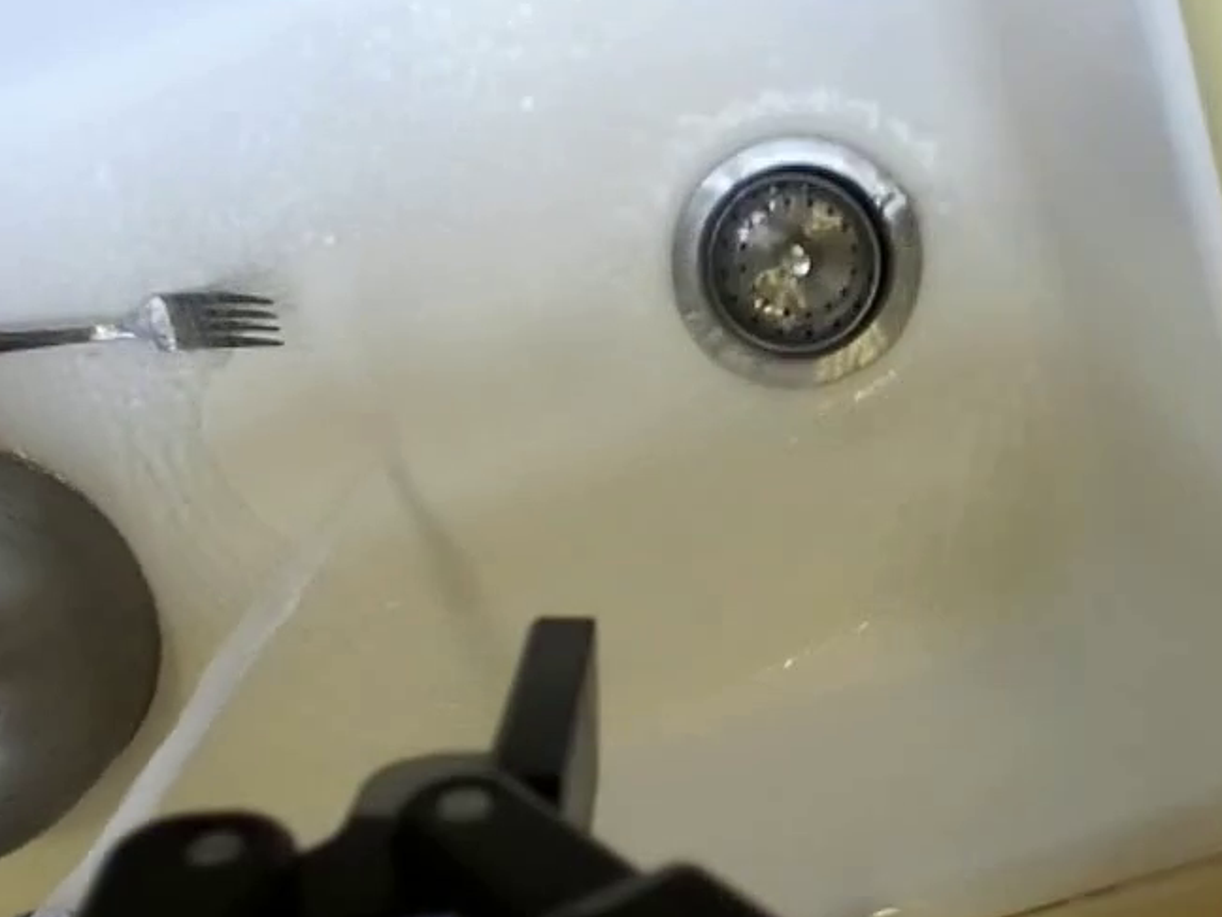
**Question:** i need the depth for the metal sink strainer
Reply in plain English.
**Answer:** The depth of the metal sink strainer is 618 mm.

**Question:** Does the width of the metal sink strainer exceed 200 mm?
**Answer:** No.

